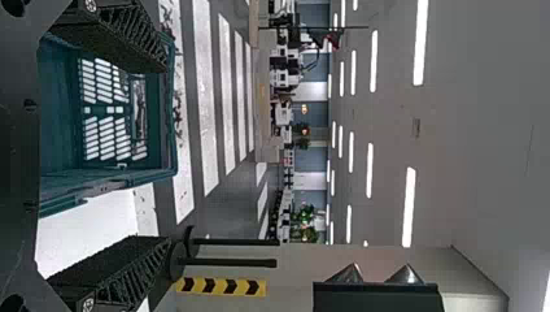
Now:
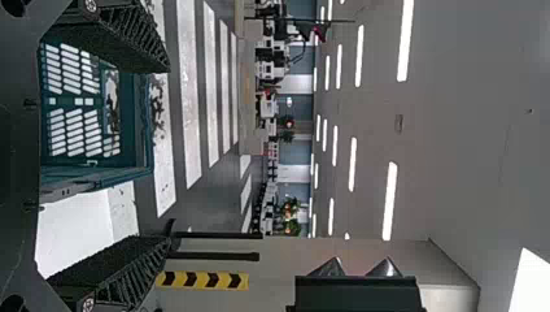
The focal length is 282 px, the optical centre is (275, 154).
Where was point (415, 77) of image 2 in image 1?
[432, 80]
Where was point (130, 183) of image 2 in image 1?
[151, 191]
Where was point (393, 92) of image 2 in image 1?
[410, 97]
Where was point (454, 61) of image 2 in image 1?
[472, 63]
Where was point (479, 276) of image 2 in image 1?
[506, 285]
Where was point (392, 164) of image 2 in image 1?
[410, 169]
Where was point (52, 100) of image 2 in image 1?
[87, 109]
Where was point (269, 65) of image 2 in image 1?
[283, 73]
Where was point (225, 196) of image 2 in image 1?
[241, 204]
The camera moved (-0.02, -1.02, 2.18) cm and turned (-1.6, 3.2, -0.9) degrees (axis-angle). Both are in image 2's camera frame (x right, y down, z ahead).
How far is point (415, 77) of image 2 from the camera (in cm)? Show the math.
In image 1: (432, 80)
Lens distortion: small
Corrected for the turn = (432, 80) rotated by (1.6, -3.2, 0.9) degrees = (414, 76)
Parallax in x = 414 - 415 = -1 px, too small to triangulate
Estimated depth ≈ 348.4 cm
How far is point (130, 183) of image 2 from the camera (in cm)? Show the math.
In image 1: (151, 191)
Lens distortion: small
Corrected for the turn = (151, 191) rotated by (1.6, -3.2, 0.9) degrees = (132, 182)
Parallax in x = 132 - 130 = 2 px, too small to triangulate
Estimated depth ≈ 198.3 cm
